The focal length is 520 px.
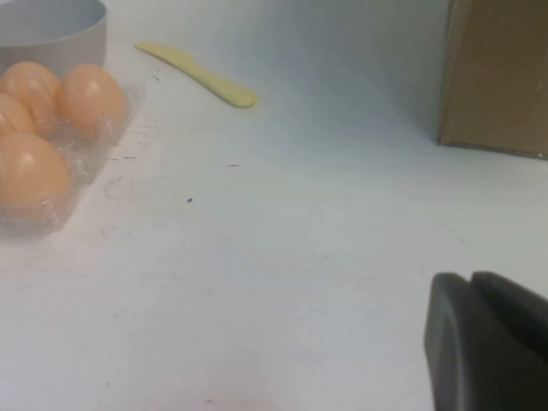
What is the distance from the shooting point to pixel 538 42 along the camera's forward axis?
0.314m

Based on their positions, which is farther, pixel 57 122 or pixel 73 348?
pixel 57 122

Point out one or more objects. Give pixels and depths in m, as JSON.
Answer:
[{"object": "brown carton", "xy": [497, 77], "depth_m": 0.336}]

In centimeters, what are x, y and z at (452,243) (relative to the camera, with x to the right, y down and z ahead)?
(10.9, 1.9, 30.6)

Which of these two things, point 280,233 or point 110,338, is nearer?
point 110,338

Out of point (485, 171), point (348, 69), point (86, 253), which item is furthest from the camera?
point (348, 69)

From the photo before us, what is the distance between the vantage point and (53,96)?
389mm

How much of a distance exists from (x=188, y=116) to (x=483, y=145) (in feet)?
0.743

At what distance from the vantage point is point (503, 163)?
0.364 meters

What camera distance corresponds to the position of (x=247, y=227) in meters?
0.322

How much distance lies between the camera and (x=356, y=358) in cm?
25.0

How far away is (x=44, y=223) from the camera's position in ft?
1.032

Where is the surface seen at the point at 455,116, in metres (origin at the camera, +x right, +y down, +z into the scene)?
(0.131, -0.066, 0.362)

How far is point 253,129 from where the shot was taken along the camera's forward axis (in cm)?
40.6

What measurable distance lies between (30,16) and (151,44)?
119 mm

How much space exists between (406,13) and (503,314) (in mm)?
548

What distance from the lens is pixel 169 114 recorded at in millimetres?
427

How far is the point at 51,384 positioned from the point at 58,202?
11.2cm
